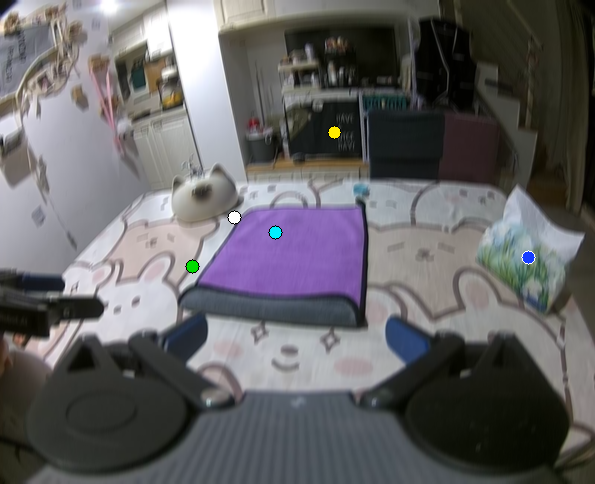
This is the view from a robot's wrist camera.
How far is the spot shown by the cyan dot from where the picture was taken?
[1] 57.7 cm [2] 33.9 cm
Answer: 1
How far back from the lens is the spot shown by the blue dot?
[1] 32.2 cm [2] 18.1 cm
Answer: 1
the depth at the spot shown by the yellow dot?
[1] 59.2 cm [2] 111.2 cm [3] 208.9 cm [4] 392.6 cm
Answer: 3
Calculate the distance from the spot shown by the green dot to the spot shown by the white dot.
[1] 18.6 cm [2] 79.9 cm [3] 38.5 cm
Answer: 1
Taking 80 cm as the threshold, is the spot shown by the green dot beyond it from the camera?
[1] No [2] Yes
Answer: 1
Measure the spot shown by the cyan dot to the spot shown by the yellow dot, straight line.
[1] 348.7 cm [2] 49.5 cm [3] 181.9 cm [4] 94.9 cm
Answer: 3
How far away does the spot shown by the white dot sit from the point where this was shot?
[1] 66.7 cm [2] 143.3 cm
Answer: 1
